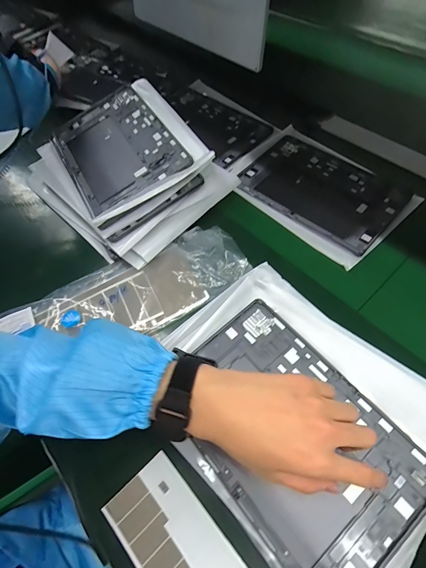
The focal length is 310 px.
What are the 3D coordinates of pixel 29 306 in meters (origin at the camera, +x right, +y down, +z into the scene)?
(-0.255, 0.031, 0.434)

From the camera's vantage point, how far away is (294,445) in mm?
228

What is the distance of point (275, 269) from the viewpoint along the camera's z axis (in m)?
0.445

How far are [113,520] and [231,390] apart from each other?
21.7cm

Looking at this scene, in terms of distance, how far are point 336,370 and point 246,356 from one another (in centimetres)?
10.1

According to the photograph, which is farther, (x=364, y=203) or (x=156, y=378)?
(x=364, y=203)

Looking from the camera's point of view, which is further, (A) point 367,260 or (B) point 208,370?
(A) point 367,260

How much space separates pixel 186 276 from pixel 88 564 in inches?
16.03

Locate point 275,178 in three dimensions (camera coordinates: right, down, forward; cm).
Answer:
(11.1, -18.8, 55.4)

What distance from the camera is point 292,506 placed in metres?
0.293

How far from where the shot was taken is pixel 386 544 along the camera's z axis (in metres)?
0.275

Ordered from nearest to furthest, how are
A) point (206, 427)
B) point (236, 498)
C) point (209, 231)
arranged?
point (206, 427)
point (236, 498)
point (209, 231)

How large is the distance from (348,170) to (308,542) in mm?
539

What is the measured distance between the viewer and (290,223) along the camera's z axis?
0.488m

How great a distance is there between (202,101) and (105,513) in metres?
0.744

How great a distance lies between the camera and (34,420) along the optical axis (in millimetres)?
229

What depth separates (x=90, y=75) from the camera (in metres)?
0.703

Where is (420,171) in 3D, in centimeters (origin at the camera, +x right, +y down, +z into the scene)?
(41.3, -22.4, 62.1)

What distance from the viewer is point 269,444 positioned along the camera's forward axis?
22.7 centimetres

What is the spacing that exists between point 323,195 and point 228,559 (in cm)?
50.7

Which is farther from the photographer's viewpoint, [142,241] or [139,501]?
[142,241]

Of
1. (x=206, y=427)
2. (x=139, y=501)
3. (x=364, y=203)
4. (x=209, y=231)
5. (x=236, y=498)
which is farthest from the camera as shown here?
(x=364, y=203)

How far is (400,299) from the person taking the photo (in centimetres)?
42.0
